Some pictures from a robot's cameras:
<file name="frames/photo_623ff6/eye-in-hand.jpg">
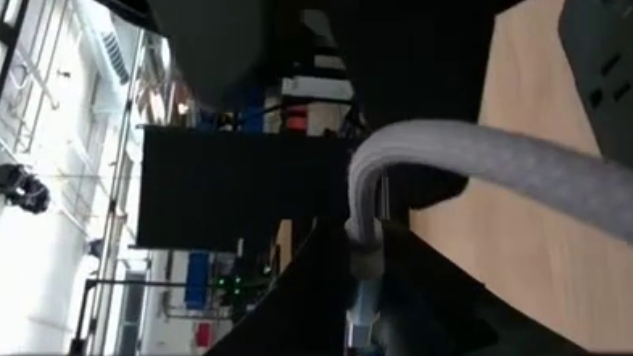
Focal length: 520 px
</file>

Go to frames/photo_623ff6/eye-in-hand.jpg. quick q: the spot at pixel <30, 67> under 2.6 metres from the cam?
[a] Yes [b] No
b
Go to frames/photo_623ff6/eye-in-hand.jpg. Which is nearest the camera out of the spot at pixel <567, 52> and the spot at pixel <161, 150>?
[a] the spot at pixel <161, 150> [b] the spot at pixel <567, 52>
b
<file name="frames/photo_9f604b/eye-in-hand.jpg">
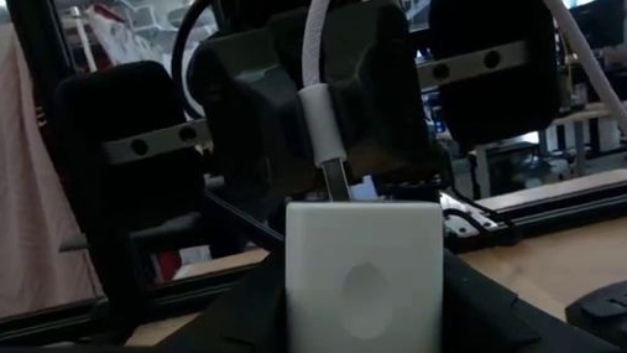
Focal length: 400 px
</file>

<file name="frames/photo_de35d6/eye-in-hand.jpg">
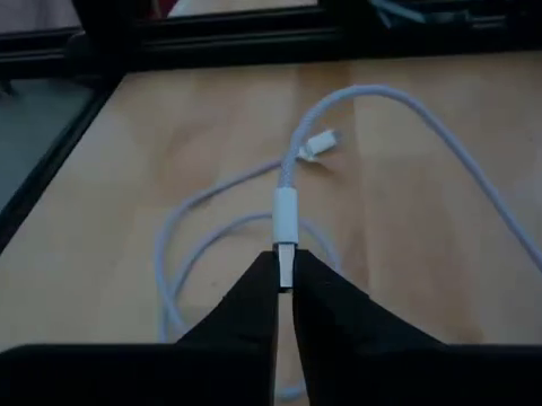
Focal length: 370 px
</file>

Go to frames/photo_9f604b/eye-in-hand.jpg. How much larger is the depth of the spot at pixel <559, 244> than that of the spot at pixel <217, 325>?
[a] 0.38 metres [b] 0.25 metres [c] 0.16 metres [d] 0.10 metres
a
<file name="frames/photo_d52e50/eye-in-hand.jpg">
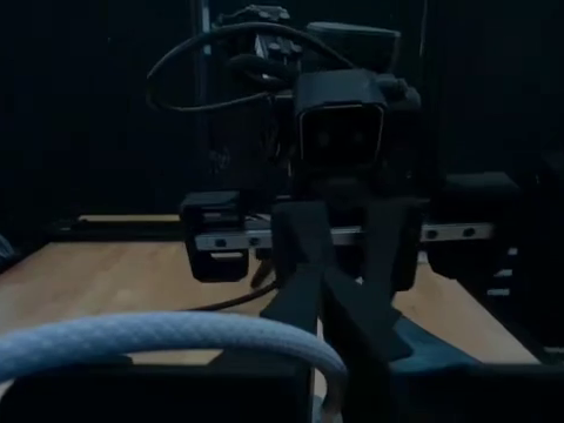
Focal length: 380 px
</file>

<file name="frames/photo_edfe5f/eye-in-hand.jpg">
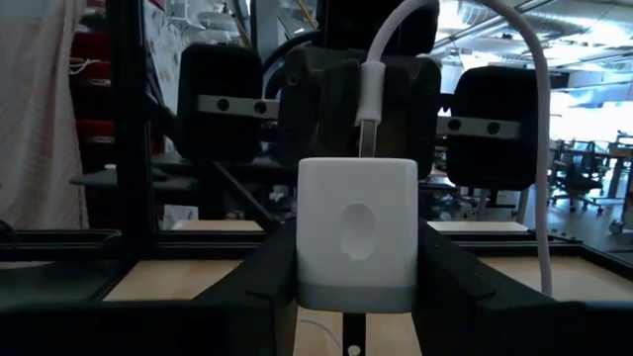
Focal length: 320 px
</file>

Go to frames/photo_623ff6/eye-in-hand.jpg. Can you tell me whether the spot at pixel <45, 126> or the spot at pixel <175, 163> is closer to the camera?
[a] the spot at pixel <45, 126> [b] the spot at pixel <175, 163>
b
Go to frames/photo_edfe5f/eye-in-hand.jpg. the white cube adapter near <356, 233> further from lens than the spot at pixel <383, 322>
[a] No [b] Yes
a
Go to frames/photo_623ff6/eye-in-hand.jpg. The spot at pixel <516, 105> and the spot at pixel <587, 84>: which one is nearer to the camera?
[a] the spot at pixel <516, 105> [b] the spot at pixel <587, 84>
b
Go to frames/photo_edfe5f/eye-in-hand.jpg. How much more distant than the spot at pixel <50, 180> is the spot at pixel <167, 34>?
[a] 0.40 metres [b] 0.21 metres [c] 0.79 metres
a
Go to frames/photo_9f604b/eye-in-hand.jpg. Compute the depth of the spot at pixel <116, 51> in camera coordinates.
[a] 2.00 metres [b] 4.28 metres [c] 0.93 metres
a
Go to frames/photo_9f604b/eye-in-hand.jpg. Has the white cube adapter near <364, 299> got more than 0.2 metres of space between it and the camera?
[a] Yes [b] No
b
